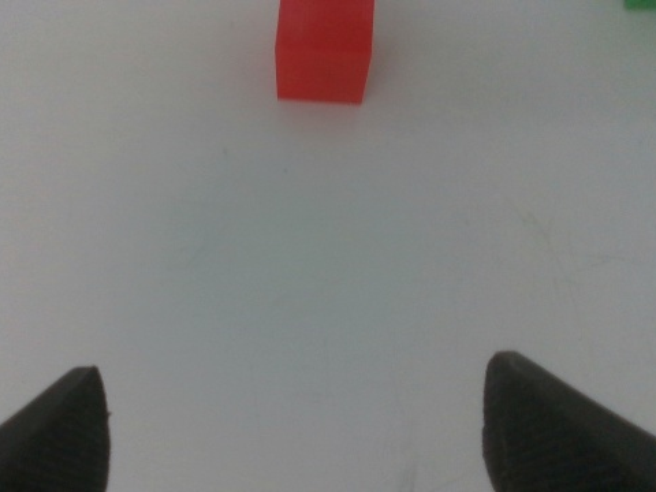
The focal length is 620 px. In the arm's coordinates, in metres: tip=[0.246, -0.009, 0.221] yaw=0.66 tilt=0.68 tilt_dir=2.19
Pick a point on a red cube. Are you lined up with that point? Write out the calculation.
Red cube: at (321, 49)
Spot straight below the gripper: (285, 434)
Error right in the image ≈ 0.025 m
Error up in the image ≈ 0.191 m
Image right, in the arm's axes = (cos(yaw), sin(yaw)) = (cos(0.66), sin(0.66)) = (0.790, 0.613)
Image up, in the arm's axes = (-sin(yaw), cos(yaw)) = (-0.613, 0.790)
Move = error right × image right + error up × image up = 0.025 × (0.790, 0.613) + 0.191 × (-0.613, 0.790) = (-0.097, 0.166) m
Target = tip + move = (0.246, -0.009) + (-0.097, 0.166) = (0.149, 0.157) m
Length of the move = √((-0.097)² + 0.166²) = 0.192 m
Lined up (within 0.02 m)? 0.192 ≥ 0.02, so no
